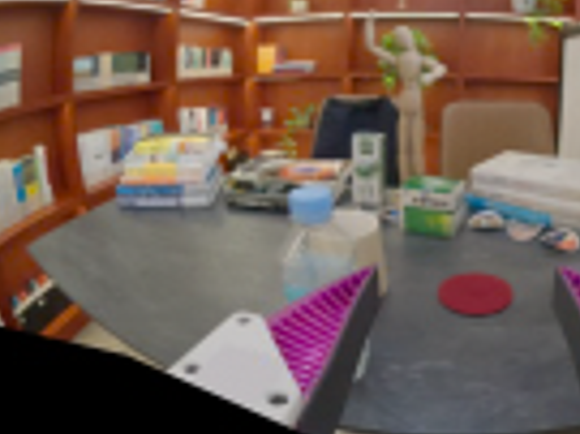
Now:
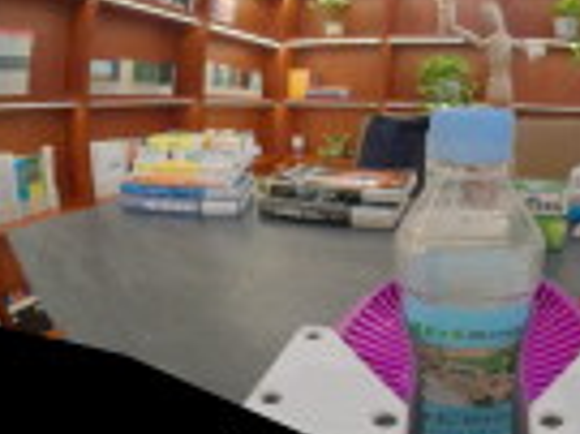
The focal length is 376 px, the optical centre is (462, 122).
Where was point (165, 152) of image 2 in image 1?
[149, 156]
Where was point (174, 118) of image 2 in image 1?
[150, 102]
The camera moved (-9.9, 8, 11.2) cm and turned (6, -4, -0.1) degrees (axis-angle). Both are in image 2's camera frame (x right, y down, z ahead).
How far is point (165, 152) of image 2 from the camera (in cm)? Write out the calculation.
In image 1: (149, 156)
Lens distortion: too large to triangulate
Depth: about 48.9 cm
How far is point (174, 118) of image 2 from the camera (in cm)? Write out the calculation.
In image 1: (150, 102)
Lens distortion: too large to triangulate
Depth: about 166.6 cm
